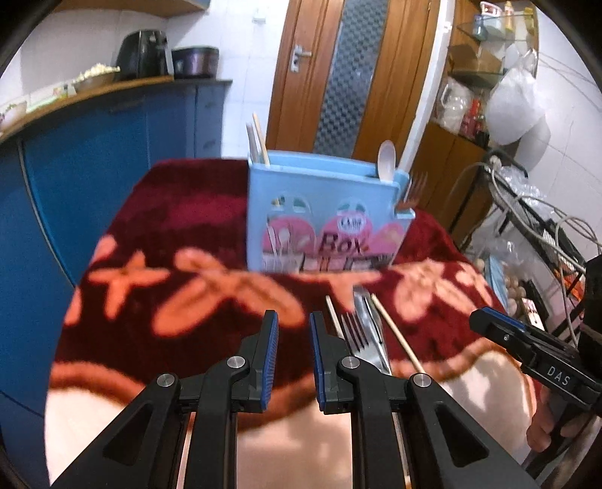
If the image is split into two equal columns numbered 0 and 1 from the right, which holds the metal fork seen at 412,196, column 1 or column 0?

column 0

Reading the image line by line, starting at the top like a page of text, which of the metal fork seen at 412,196 or the wooden chopstick seen at 406,347 comes later?

the wooden chopstick

Which way must the camera pan, left or right, for the wooden chopstick seen at 406,347 to leave the frame without ever passing the middle?

left

If the photo is trimmed a little at a time from the bottom, which of the metal fork seen at 412,196 or the wooden chopstick seen at 406,347 gets cut off first?

the wooden chopstick

Pushing it toward the image centre, which direction does the wooden chopstick seen at 406,347 go: left or right?

left

